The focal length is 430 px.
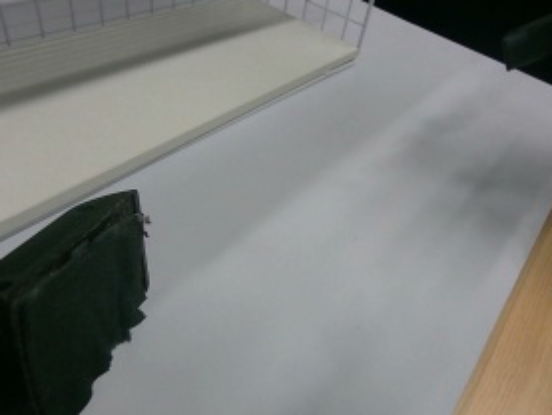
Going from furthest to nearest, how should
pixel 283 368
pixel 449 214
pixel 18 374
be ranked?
1. pixel 449 214
2. pixel 283 368
3. pixel 18 374

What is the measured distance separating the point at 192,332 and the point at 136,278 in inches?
4.82

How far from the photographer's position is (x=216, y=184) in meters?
0.276

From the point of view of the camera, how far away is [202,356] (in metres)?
0.197

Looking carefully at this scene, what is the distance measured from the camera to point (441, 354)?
0.214 meters

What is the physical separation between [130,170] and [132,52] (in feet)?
0.432

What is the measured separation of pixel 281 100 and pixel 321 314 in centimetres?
20.0

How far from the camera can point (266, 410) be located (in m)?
0.184

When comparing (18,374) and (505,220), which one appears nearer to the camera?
(18,374)

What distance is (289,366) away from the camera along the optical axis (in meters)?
0.199

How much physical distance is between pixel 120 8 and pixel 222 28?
9.4 cm

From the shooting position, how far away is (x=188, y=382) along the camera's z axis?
0.617 ft

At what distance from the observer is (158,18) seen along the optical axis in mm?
397

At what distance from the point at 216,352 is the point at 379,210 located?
0.142 meters

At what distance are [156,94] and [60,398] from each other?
274 millimetres

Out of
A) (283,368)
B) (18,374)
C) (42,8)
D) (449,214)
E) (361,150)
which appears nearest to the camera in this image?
(18,374)

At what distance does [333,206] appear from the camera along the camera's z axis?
27.9 centimetres

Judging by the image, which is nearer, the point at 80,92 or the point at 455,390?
the point at 455,390

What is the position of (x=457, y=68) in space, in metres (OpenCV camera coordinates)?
(0.205, -0.156, 0.467)

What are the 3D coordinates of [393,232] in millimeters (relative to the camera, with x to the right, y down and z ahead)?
(75, 16, 271)

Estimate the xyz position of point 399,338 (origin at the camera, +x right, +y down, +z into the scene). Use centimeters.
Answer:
(6.3, 6.6, 21.7)

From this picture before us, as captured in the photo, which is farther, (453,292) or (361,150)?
(361,150)

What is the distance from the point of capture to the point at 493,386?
226 mm
